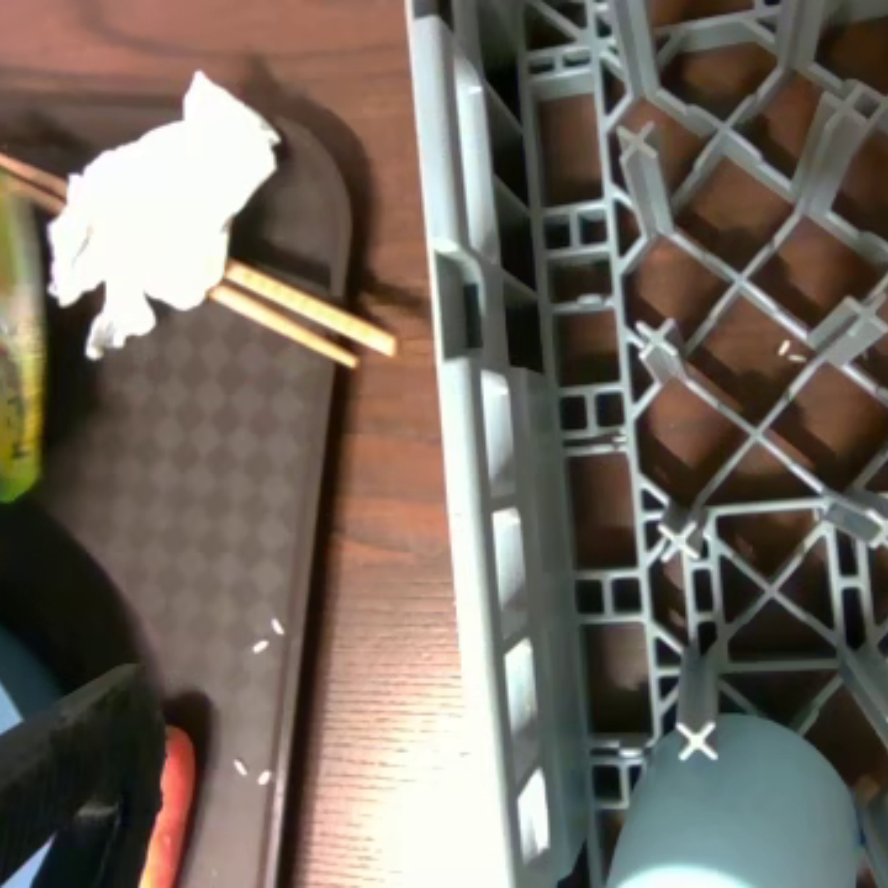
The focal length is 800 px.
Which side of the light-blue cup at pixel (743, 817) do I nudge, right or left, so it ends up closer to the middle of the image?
Right
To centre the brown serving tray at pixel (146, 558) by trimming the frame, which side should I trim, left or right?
Right
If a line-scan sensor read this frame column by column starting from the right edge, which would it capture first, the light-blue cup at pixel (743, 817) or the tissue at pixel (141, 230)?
The light-blue cup
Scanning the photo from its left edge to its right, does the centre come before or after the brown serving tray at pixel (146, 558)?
After
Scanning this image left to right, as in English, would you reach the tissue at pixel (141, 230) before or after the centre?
Before
